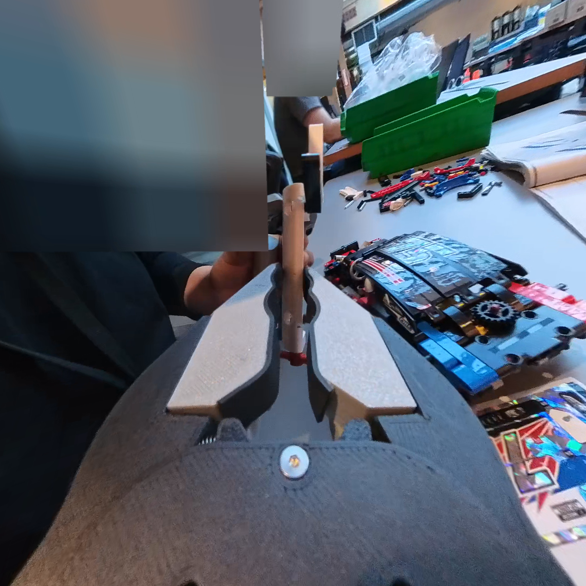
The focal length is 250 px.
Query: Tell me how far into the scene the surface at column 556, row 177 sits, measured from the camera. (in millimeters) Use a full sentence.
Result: Relative to the camera, the surface at column 556, row 177 sits at a depth of 327 millimetres.
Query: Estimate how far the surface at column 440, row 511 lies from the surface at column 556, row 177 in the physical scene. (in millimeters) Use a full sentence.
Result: Measured in 3D, the distance from the surface at column 556, row 177 to the surface at column 440, row 511 is 472 millimetres.
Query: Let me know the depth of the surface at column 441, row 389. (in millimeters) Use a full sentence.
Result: The camera is separated from the surface at column 441, row 389 by 69 millimetres.
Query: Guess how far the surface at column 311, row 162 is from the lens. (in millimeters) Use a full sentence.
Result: The camera sees the surface at column 311, row 162 at a depth of 122 millimetres.
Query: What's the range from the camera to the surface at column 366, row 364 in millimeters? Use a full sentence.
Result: Measured from the camera, the surface at column 366, row 364 is 76 millimetres away.
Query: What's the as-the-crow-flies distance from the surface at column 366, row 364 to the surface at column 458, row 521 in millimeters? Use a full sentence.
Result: Measured in 3D, the distance from the surface at column 366, row 364 to the surface at column 458, row 521 is 38 millimetres.
